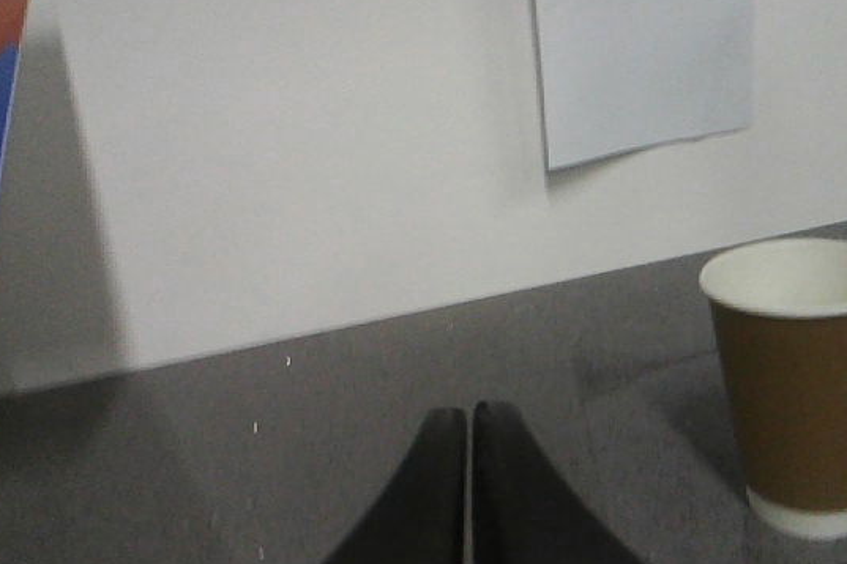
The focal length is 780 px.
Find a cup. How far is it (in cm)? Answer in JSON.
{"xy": [776, 323], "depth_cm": 33.3}
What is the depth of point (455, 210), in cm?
69.3
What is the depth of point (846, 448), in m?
0.35
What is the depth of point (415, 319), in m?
0.68
